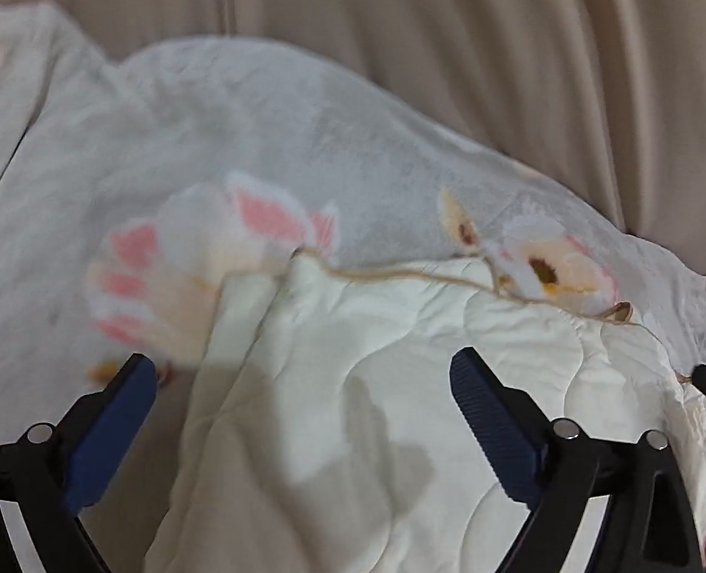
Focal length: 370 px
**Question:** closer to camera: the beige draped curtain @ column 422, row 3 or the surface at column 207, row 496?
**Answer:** The surface at column 207, row 496.

